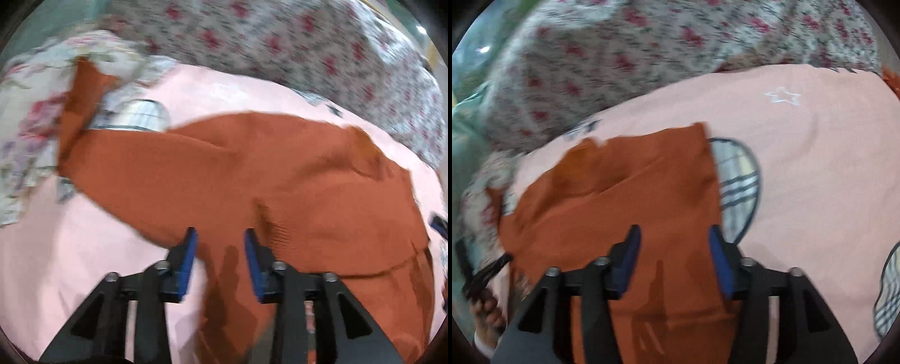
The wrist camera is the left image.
Report the depth value at pixel (190, 175).
[A] 0.17 m
[B] 0.07 m
[C] 0.11 m
[D] 0.26 m
[A]

How far would I have to move to get from pixel (322, 162) to the rust garment near (252, 174) in a straight line?
[A] 0.06 m
[B] 0.10 m
[B]

distance from camera to the rust garment near (252, 174)?
[A] 0.11 m
[B] 0.19 m
[B]

Pixel (322, 162) or pixel (224, 104), which one's closer?
[A] pixel (224, 104)
[B] pixel (322, 162)
[B]

